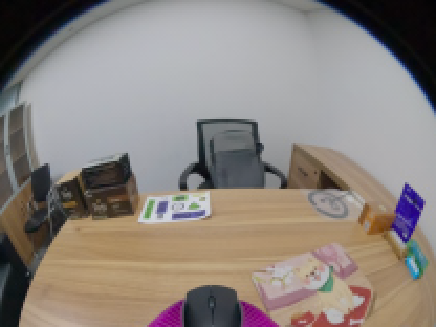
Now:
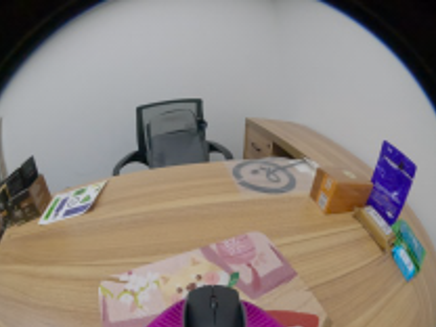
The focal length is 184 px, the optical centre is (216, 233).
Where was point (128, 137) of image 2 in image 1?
[181, 147]
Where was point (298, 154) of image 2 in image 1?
[344, 185]
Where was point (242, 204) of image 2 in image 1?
[322, 225]
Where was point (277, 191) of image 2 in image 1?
[339, 217]
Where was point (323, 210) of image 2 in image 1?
[366, 232]
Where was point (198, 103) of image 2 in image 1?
[254, 126]
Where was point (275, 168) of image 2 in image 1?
[334, 198]
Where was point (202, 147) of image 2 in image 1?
[259, 168]
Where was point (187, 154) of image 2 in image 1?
[247, 172]
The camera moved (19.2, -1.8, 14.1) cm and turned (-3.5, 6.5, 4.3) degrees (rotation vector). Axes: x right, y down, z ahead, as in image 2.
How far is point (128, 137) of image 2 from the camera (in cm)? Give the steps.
In image 1: (181, 147)
Lens distortion: too large to triangulate
Estimated depth: about 125.0 cm
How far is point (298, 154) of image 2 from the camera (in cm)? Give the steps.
In image 1: (344, 185)
Lens distortion: too large to triangulate
Estimated depth: about 60.4 cm
